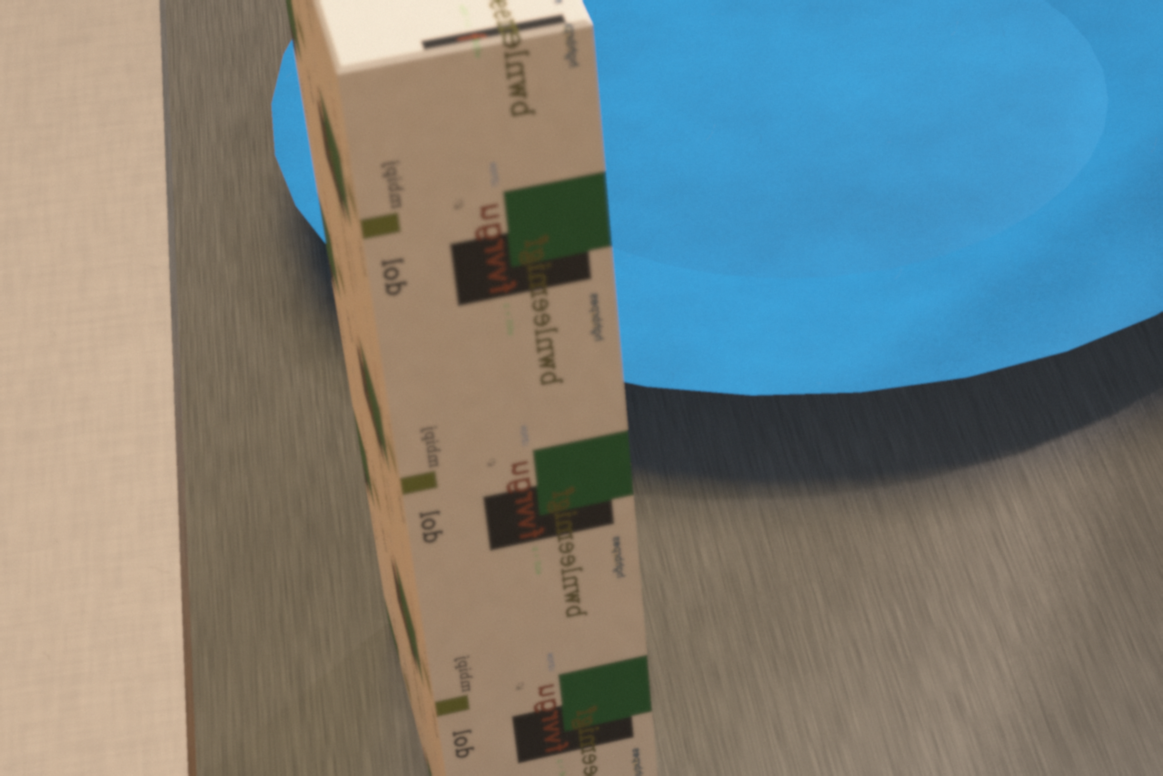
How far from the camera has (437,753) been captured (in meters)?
0.497

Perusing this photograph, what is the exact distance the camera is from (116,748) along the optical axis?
1.823 meters

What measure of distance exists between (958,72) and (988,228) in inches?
2.67

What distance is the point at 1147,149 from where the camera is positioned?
2.197ft

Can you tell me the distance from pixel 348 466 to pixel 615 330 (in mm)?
189

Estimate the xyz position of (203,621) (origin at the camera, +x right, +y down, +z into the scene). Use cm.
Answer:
(-7.8, 4.8, 57.8)

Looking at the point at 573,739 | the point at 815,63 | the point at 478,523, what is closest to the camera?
the point at 478,523

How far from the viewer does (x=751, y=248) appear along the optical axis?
658mm

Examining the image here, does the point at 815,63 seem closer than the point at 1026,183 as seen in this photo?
No

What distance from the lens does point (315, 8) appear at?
411mm

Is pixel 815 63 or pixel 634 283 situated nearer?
pixel 634 283

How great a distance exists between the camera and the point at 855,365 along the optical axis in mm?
605

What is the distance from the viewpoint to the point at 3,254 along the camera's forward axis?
2.266 meters

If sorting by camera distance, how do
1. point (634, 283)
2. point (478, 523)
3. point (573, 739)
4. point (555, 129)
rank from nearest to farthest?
point (555, 129), point (478, 523), point (573, 739), point (634, 283)

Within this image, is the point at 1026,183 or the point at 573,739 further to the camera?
the point at 1026,183

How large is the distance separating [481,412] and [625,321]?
191mm

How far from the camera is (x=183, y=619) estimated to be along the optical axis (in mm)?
582

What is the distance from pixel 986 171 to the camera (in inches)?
26.56

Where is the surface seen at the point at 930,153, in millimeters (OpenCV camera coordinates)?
(85, -57, 682)

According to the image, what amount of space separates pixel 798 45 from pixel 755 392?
0.512 ft

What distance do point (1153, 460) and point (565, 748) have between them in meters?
0.170

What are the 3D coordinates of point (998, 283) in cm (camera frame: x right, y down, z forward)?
(9.4, -2.3, 62.9)

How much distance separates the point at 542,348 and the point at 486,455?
0.072ft
